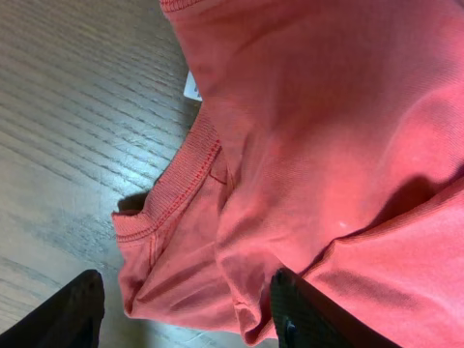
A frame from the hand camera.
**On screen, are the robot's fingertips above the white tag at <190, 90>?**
no

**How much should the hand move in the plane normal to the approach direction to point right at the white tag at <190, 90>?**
right by 0.1 in, up by 1.6 in

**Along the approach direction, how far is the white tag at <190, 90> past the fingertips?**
3.5 in

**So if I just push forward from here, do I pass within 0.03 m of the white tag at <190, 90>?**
no

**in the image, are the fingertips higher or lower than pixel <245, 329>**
higher

